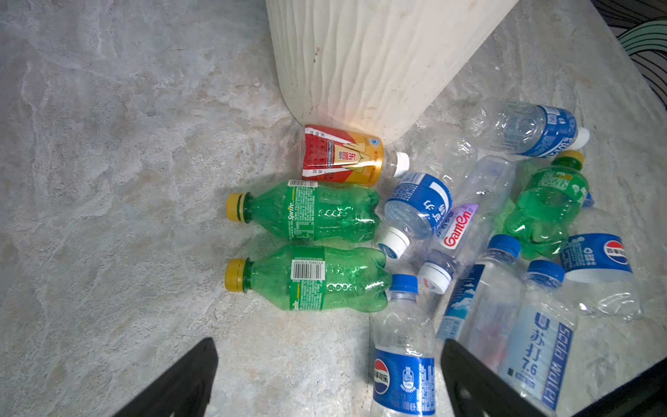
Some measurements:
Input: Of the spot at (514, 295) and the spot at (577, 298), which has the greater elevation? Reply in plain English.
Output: It's the spot at (514, 295).
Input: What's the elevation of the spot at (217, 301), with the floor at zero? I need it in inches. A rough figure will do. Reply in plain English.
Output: It's 0 inches up.
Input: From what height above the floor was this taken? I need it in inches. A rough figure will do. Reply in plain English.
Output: It's 11 inches up.
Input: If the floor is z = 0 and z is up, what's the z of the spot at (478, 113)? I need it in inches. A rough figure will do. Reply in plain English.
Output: Its height is 0 inches.
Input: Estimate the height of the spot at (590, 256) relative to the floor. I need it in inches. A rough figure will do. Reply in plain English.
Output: Its height is 2 inches.
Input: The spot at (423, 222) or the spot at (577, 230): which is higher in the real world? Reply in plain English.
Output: The spot at (423, 222) is higher.
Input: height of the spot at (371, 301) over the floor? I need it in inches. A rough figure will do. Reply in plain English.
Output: Its height is 2 inches.
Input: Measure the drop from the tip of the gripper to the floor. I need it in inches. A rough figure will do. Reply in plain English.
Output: The drop is 7 inches.
